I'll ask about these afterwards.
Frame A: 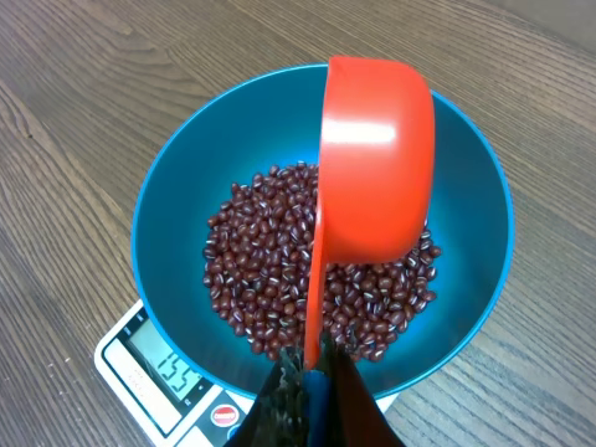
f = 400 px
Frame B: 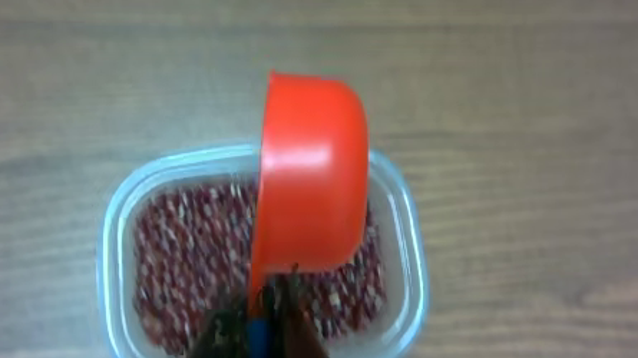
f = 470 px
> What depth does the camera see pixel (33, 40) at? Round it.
roughly 29 cm
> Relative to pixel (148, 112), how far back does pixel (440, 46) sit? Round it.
roughly 5 cm
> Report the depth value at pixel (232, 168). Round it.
roughly 24 cm
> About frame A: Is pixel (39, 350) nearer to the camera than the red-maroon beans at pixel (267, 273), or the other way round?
the red-maroon beans at pixel (267, 273)
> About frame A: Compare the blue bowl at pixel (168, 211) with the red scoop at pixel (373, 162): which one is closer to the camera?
the red scoop
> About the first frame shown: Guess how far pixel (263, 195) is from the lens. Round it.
roughly 24 cm
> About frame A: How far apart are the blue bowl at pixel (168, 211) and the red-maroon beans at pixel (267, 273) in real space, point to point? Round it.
roughly 6 cm
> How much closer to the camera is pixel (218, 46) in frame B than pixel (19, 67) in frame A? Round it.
8 cm
